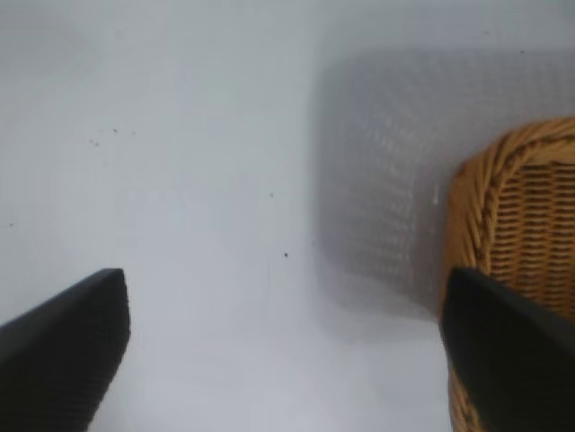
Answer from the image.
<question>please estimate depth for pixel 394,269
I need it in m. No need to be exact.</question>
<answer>0.32 metres</answer>
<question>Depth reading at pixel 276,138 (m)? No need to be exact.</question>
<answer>0.29 metres</answer>
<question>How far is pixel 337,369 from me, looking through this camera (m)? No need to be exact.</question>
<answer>0.33 metres</answer>
